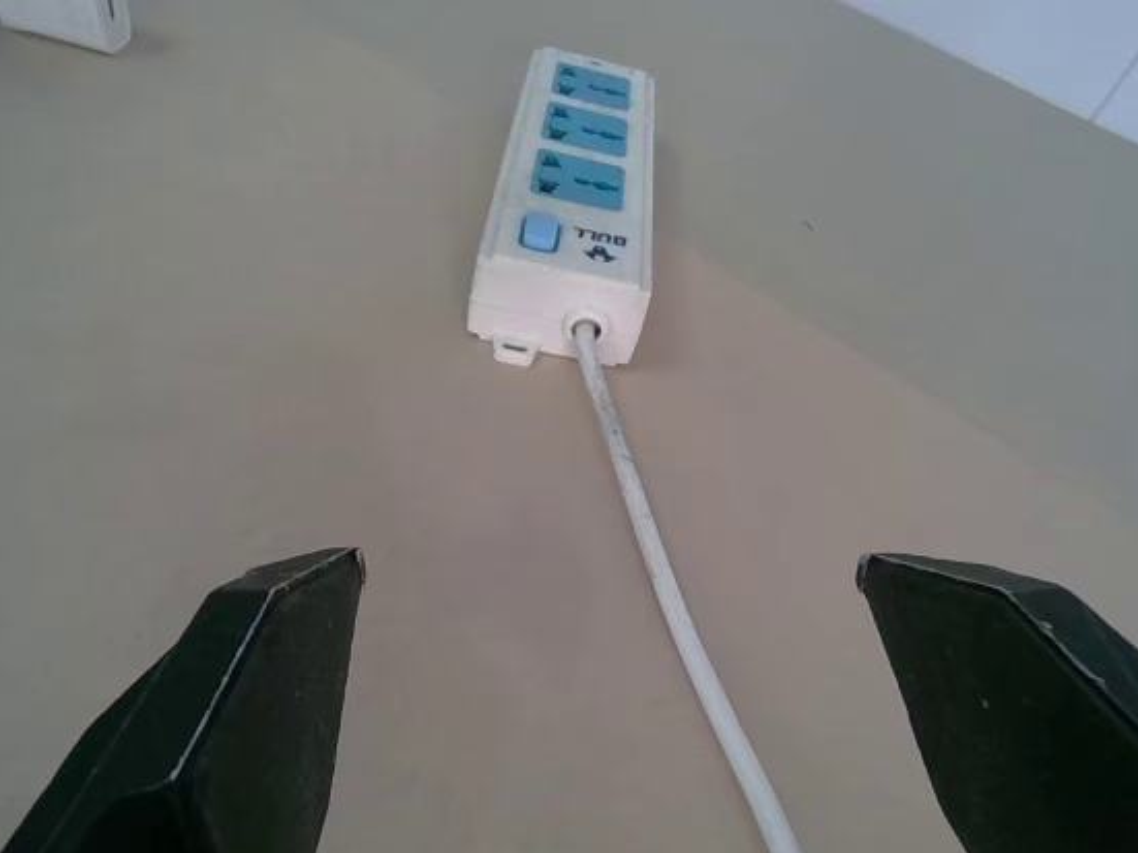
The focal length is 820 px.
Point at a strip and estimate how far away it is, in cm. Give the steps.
Location: (571, 195)
Endpoints: (494, 200), (651, 228)
Size in the image = √((651 − 494)² + (228 − 200)²) = 159 px
Actual size ≈ 5.5 cm
Depth = focal length × actual size / size in the image = 820 × 5.5 / 159 = 28.4 cm
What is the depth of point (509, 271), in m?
0.259
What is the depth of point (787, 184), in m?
0.392
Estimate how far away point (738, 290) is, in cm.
33.2
